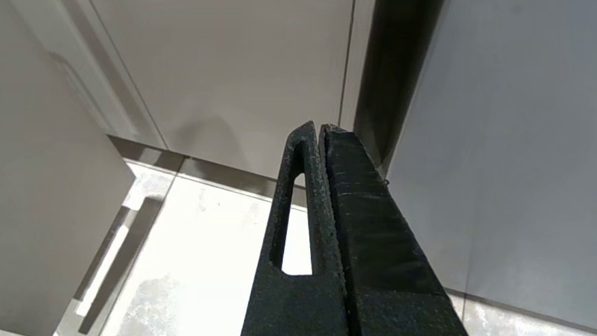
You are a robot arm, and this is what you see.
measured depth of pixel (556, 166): 391 mm
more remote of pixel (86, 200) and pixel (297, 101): pixel (86, 200)
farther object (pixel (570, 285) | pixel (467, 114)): pixel (570, 285)
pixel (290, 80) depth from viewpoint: 531 mm
